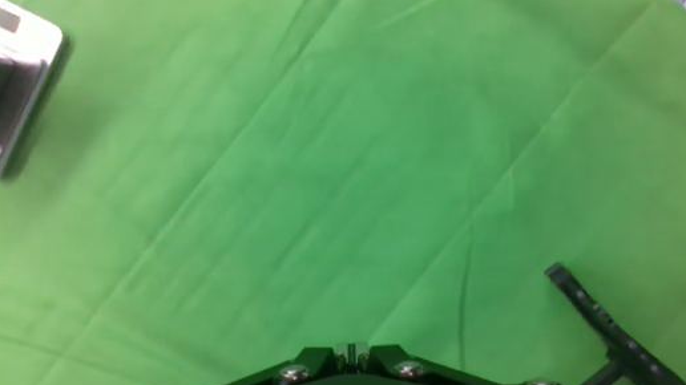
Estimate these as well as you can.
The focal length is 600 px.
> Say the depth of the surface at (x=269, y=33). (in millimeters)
453 mm
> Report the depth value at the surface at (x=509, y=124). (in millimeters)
460 mm
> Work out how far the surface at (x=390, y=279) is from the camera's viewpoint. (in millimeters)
475 mm
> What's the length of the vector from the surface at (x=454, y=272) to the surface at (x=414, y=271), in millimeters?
32 mm
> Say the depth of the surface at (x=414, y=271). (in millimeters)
474 mm
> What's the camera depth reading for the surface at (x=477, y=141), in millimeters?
462 mm
